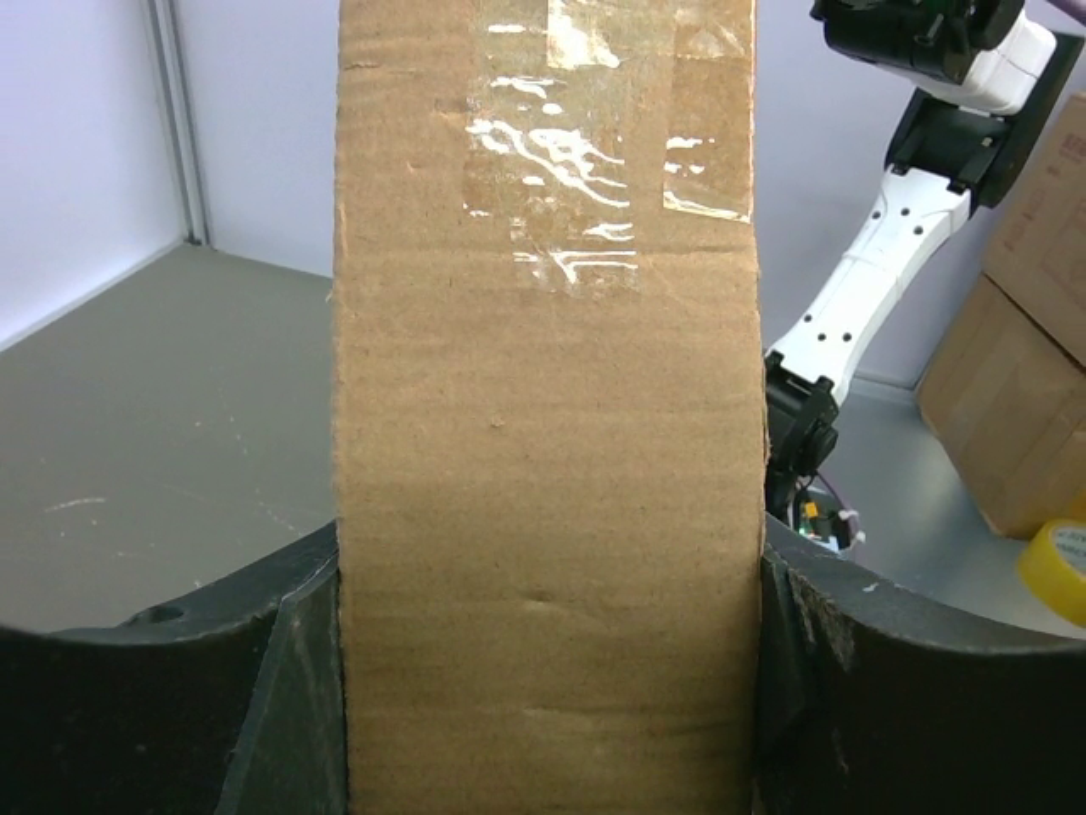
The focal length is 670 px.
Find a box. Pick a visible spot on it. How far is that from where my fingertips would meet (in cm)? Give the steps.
Where the fingertips would meet: pixel (555, 493), depth ~ 14.9 cm
Box: pixel (552, 399), depth ~ 9.4 cm
Forward = object depth - fingertip depth = 9.4 - 14.9 = -5.5 cm
Right of the fingertips ~ -0.1 cm
Down from the fingertips ~ -2.0 cm
Total distance = sqrt(forward**2 + right**2 + down**2) = sqrt((-5.5)**2 + (-0.1)**2 + (-2.0)**2) = 5.9 cm
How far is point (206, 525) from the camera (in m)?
0.527
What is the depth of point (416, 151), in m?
0.092
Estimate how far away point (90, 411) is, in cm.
61.1
